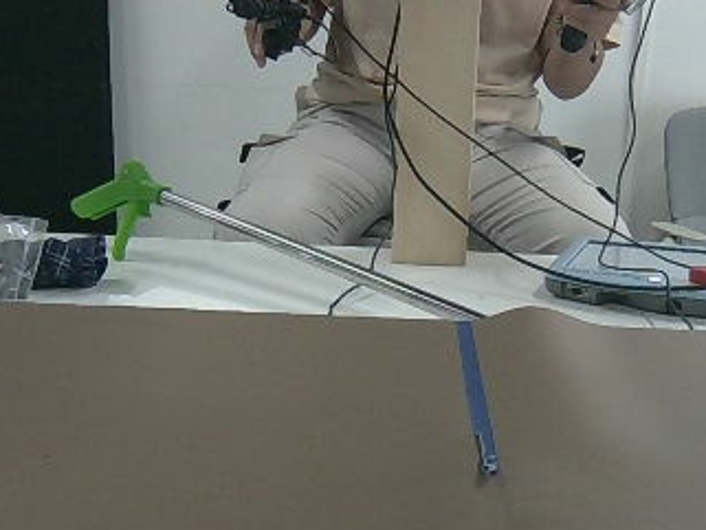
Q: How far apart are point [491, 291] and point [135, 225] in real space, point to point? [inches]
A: I get 17.2 in.
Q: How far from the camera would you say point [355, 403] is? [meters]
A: Looks like 0.533 m.
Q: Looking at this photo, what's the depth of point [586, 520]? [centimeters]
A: The camera is 40.7 cm from point [586, 520].
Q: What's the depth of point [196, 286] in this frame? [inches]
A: I'd estimate 45.6 in.
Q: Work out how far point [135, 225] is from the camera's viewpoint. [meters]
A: Roughly 1.264 m.
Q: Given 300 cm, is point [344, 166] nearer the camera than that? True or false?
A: true
